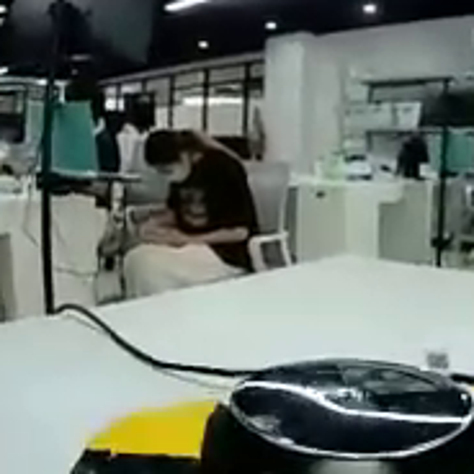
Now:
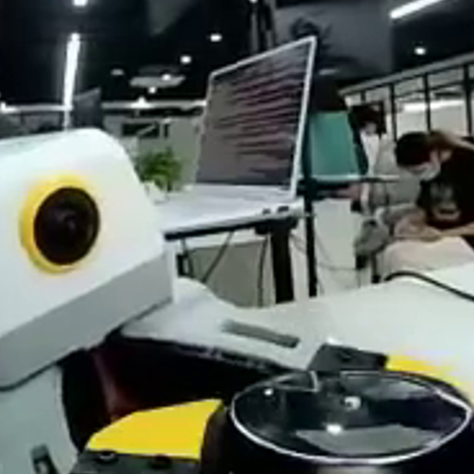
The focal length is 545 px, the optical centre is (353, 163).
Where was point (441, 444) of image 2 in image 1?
on the gripper
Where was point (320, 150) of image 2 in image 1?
[63, 142]
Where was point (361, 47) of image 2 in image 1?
[119, 36]
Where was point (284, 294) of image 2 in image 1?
out of view
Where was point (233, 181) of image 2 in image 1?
out of view
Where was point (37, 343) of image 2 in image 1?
out of view
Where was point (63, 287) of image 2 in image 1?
out of view
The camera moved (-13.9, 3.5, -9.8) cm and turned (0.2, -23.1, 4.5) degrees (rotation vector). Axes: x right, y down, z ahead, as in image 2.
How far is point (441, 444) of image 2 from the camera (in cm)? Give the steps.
Same point in image 1: it moves with the camera, so can't triangulate
Depth by eye: about 9.4 cm
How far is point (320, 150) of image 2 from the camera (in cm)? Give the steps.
Same point in image 1: (63, 142)
Lens distortion: too large to triangulate
Depth by eye: about 203.3 cm
